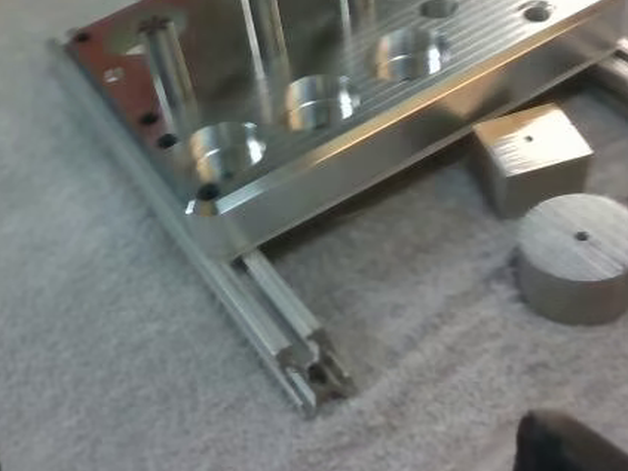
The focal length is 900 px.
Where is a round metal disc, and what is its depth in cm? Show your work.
Position in the image: (581, 244)
Opposite edges: (569, 322), (590, 195)
Apparent size = √((590 - 569)² + (322 - 195)²) = 129 px
Real size ≈ 5.6 cm
Depth = focal length × real size / apparent size = 900 × 5.6 / 129 = 39.1 cm
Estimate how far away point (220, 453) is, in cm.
37.4
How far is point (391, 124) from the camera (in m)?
0.42
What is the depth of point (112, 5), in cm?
64.6
